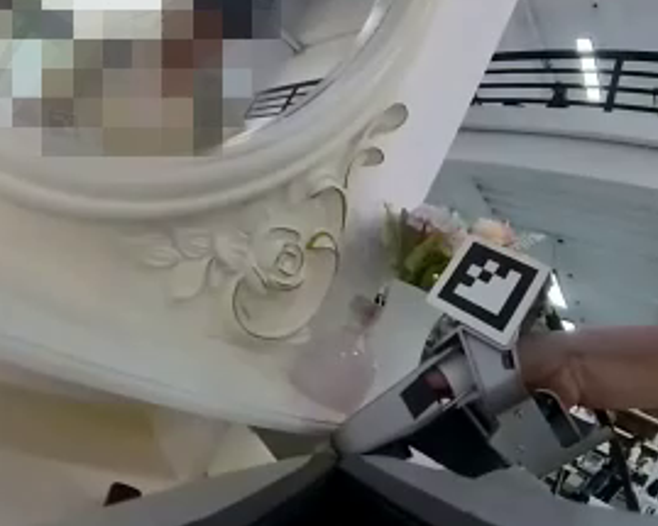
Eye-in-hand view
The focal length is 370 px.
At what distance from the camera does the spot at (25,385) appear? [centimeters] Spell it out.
twenty-three centimetres
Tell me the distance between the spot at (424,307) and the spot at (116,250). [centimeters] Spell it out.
thirty-three centimetres
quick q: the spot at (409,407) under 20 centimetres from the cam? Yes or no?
no
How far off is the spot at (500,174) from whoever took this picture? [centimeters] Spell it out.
two hundred seventy-one centimetres
